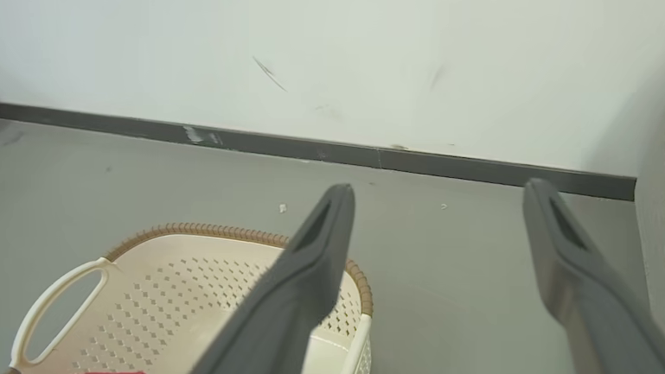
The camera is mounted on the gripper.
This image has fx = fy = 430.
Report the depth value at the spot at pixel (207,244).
47.7 centimeters
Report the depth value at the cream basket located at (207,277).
52.7 centimeters
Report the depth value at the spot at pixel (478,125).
55.0 centimeters
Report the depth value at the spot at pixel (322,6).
51.5 centimeters
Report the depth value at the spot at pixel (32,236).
75.1 centimeters
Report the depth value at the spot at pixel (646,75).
40.5 centimeters
